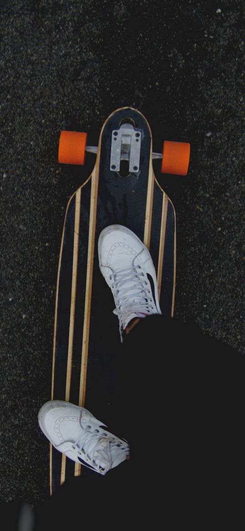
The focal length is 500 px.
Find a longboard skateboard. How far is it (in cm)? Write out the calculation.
Pixel: (79, 258)
Endpoints: (52, 492), (138, 112)
Size in pixels = sqrt((138 - 52)^2 + (492 - 112)^2) = 390 px
Physical size: about 80.9 cm
Distance from the camera = focal length * physical size / size in pixels = 500 * 80.9 / 390 = 103.7 cm
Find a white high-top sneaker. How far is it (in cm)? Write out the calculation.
Pixel: (128, 274)
Endpoints: (115, 224), (140, 317)
Size in pixels = sqrt((140 - 115)^2 + (317 - 224)^2) = 96 px
Physical size: about 19.6 cm
Distance from the camera = focal length * physical size / size in pixels = 500 * 19.6 / 96 = 102.1 cm
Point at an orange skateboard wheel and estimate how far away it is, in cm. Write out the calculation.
Pixel: (175, 157)
Endpoints: (174, 174), (177, 141)
Size in pixels = sqrt((177 - 174)^2 + (174 - 141)^2) = 33 px
Physical size: about 6.5 cm
Distance from the camera = focal length * physical size / size in pixels = 500 * 6.5 / 33 = 98.5 cm
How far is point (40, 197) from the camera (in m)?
1.066
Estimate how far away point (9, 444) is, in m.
1.093
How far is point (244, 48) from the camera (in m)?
1.058
